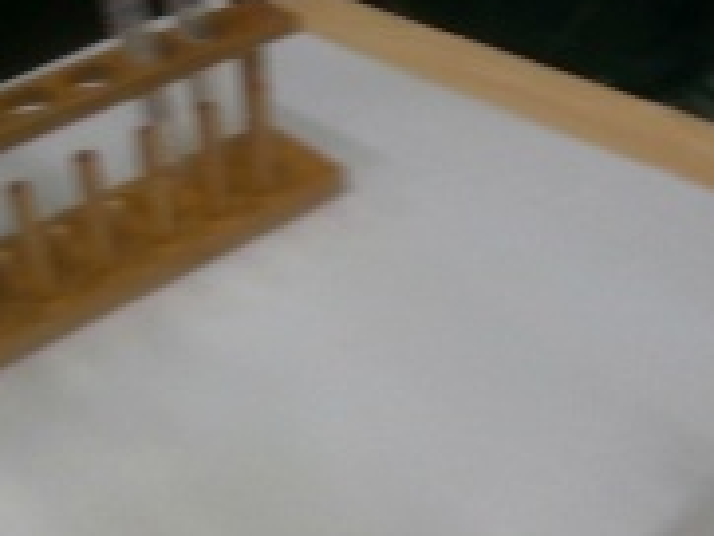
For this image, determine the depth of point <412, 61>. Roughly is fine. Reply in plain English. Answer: In camera coordinates, point <412, 61> has a depth of 0.61 m.
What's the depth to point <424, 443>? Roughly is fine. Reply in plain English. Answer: Measured from the camera, point <424, 443> is 0.32 m away.
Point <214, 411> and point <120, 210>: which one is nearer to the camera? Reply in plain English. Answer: Of point <214, 411> and point <120, 210>, the lower depth value goes to point <214, 411>.
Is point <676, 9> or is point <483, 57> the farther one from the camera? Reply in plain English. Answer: Between point <483, 57> and point <676, 9>, the one that lies farther from the camera is point <676, 9>.
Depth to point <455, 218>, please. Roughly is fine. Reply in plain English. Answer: From the lens, point <455, 218> is about 0.43 m away.
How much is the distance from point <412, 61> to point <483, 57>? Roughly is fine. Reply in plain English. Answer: Measured in 3D, the distance from point <412, 61> to point <483, 57> is 0.05 m.
